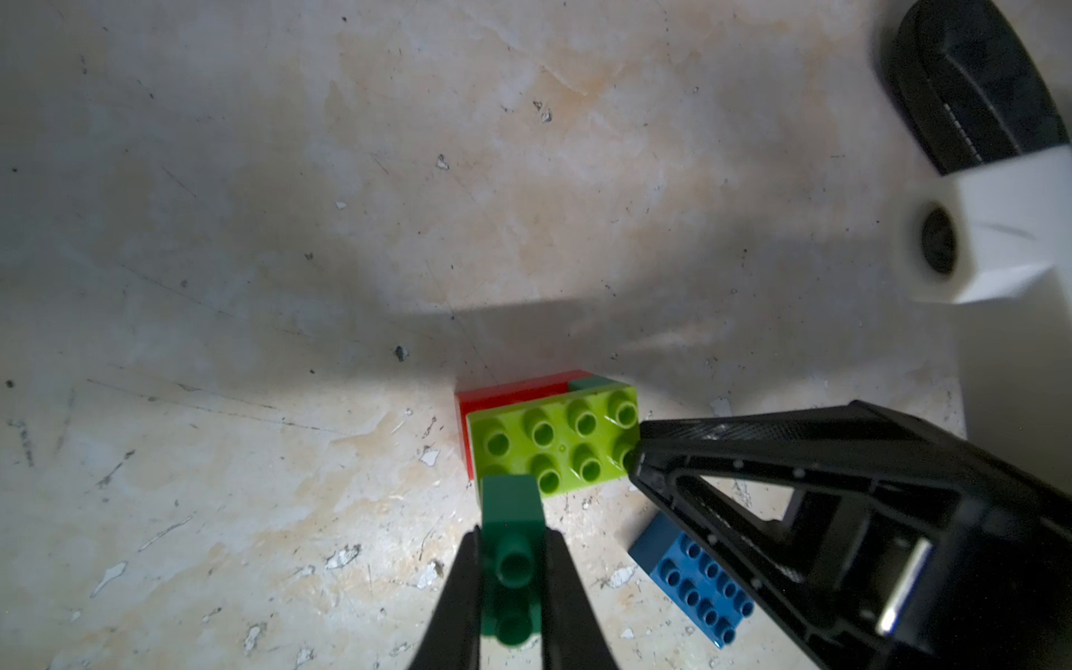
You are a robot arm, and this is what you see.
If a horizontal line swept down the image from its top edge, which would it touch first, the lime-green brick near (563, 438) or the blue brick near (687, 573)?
The lime-green brick.
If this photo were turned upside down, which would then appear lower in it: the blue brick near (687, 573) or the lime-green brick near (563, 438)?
The lime-green brick.
